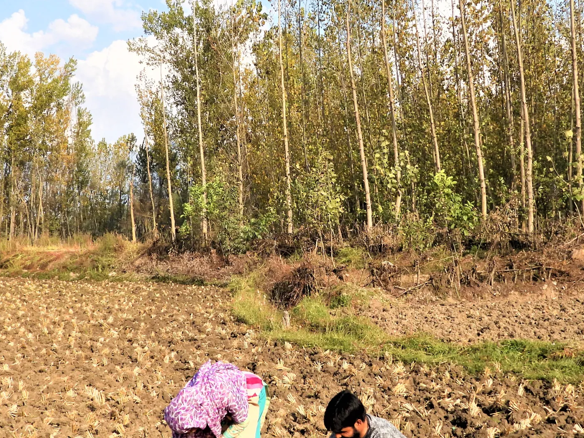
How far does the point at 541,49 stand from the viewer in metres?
18.9

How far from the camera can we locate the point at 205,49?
27929mm

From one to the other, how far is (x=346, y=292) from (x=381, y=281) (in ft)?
5.52

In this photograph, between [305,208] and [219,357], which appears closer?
[219,357]

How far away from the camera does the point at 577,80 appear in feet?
51.2

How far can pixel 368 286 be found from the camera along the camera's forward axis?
536 inches

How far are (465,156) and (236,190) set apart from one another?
25.1ft

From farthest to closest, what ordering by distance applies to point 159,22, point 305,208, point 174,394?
point 159,22 → point 305,208 → point 174,394

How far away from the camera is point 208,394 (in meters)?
4.48

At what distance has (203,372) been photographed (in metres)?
4.67

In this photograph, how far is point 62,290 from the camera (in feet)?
59.3

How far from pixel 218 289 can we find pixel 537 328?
31.1 ft

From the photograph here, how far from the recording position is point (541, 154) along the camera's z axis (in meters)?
19.4

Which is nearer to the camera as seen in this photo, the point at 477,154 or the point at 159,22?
the point at 477,154

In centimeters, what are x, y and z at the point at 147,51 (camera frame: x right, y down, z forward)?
(-632, -736, 2834)

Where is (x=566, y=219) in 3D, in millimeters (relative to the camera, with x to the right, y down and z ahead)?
(6304, 15, 14379)

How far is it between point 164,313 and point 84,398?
582 cm

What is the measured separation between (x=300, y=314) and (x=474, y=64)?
35.8ft

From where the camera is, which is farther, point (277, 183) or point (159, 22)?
point (159, 22)

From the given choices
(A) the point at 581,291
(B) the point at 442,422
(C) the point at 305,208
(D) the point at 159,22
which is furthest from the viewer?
(D) the point at 159,22

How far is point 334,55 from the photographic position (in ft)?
75.5

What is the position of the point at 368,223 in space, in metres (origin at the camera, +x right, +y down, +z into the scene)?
(2.03, 0.13, 16.76)

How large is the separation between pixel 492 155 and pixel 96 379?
15550 mm
